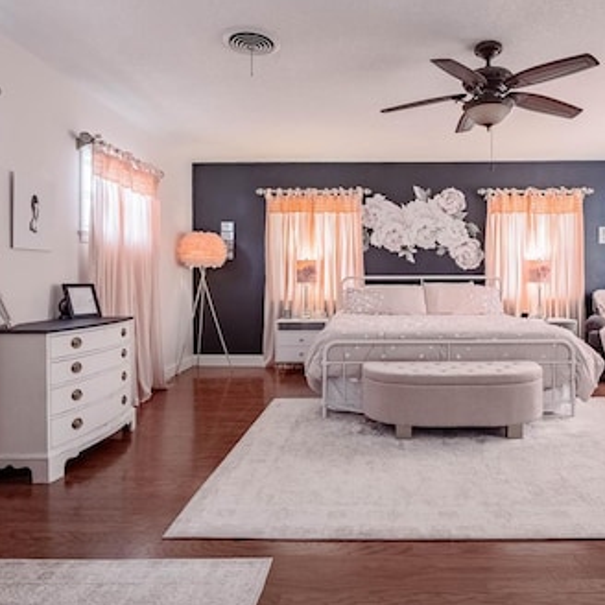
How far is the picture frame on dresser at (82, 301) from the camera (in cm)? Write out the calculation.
Edges: (58, 306), (100, 306)
Actual size: about 29.6 cm
Size in the image = 100 - 58 = 42 px
Focal length: about 520 px
Distance = focal length * actual size / size in the image = 520 * 29.6 / 42 = 366.5 cm
